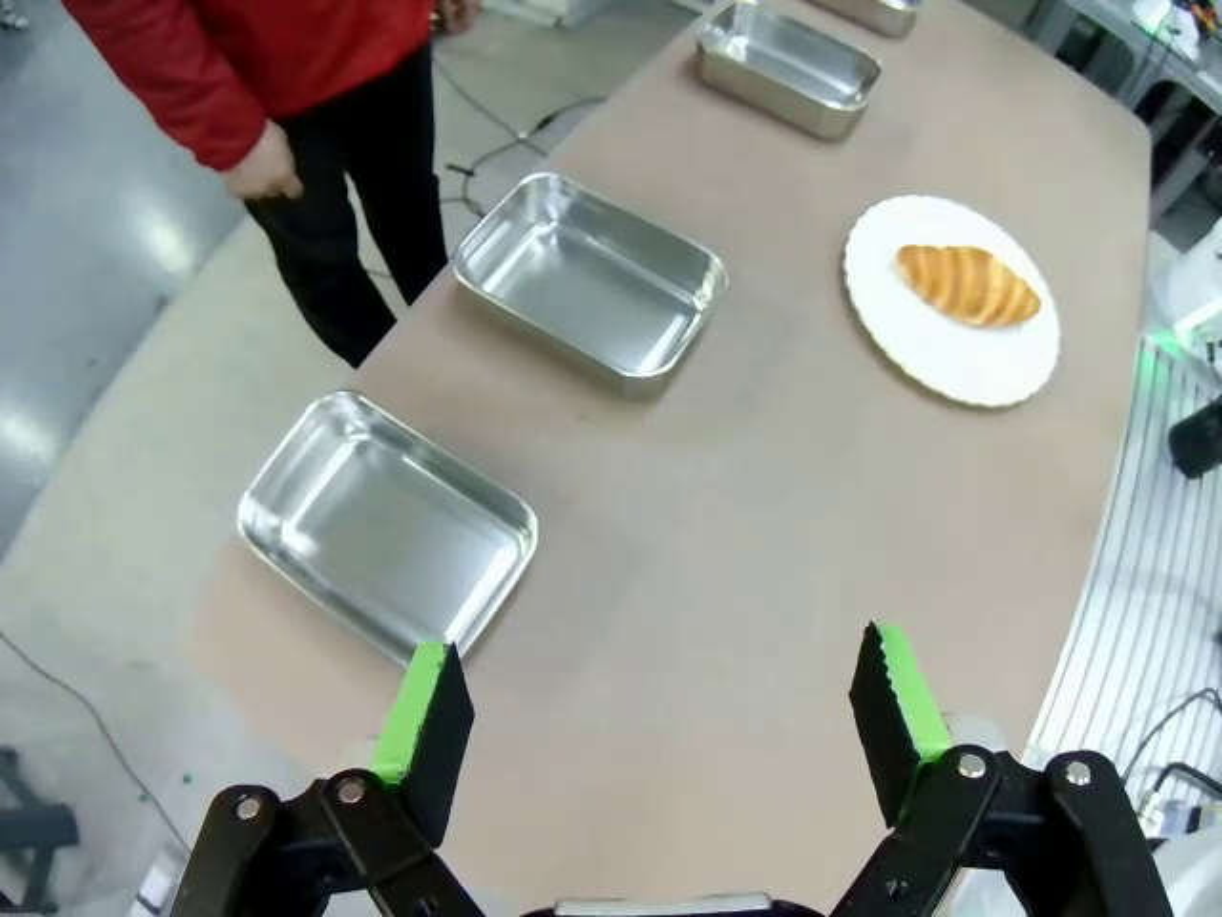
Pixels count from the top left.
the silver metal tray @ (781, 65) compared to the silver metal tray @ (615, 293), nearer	The silver metal tray @ (615, 293)
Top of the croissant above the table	4.8 cm
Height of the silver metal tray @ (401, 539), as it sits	4.8 cm
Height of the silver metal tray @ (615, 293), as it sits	5.5 cm
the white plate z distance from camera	53.7 cm
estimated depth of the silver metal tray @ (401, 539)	46.8 cm
